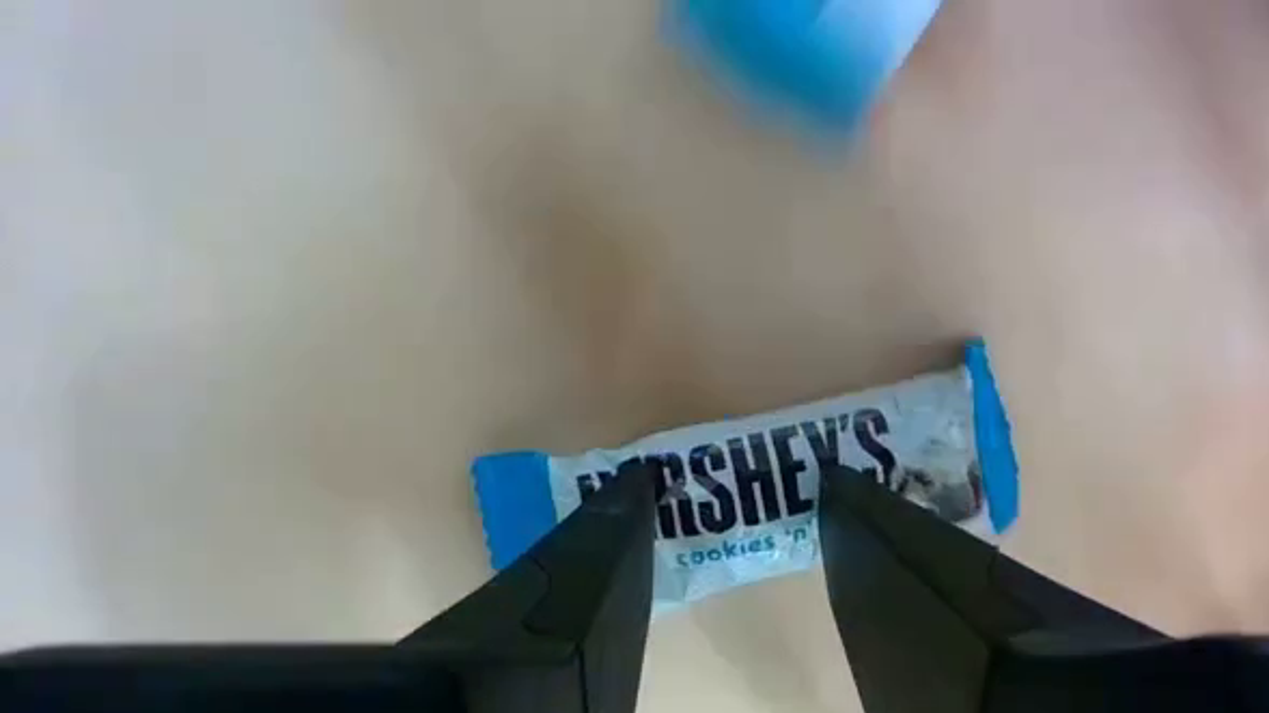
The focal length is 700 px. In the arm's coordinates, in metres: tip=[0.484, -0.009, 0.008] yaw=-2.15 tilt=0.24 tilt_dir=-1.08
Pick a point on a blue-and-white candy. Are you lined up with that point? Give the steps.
Blue-and-white candy: pixel (742, 494)
Spot straight below the gripper: (751, 499)
Offset right in the picture ≈ -0.002 m
Offset up in the picture ≈ 0.001 m
Picture right, in the arm's axes = (cos(yaw), sin(yaw)) = (cos(-2.15), sin(-2.15)) = (-0.547, -0.837)
Picture up, in the arm's axes = (-sin(yaw), cos(yaw)) = (0.837, -0.547)
Move = offset right · picture right + offset up · picture up = -0.002 · (-0.547, -0.837) + 0.001 · (0.837, -0.547) = (0.002, 0.001) m
Target = tip + move = (0.484, -0.009) + (0.002, 0.001) = (0.486, -0.008) m
Length of the move = √(0.002² + 0.001²) = 0.002 m
Lined up (within 0.02 m)? 0.002 < 0.02, so yes
